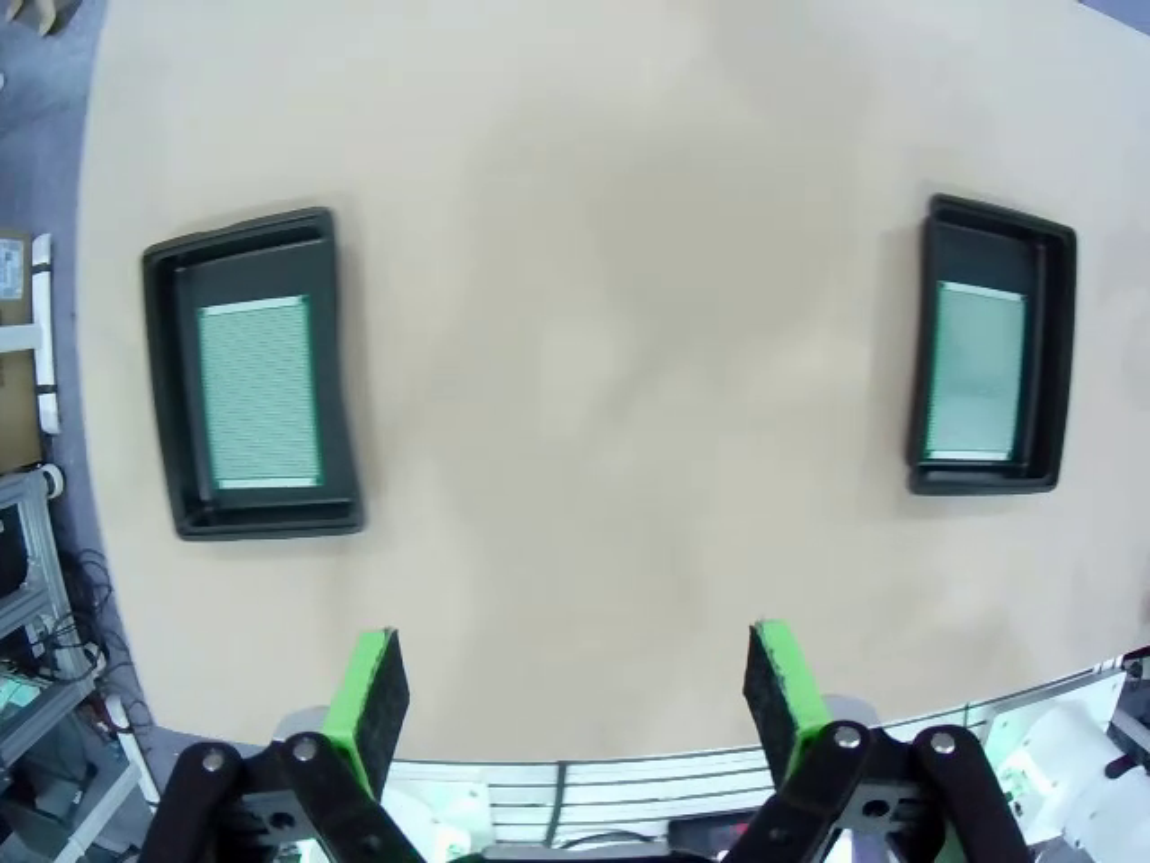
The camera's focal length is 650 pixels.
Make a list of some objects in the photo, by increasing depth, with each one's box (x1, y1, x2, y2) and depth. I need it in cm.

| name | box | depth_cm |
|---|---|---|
| black plastic tray | [142, 209, 363, 541] | 36.2 |
| black plastic tray | [907, 196, 1076, 494] | 37.0 |

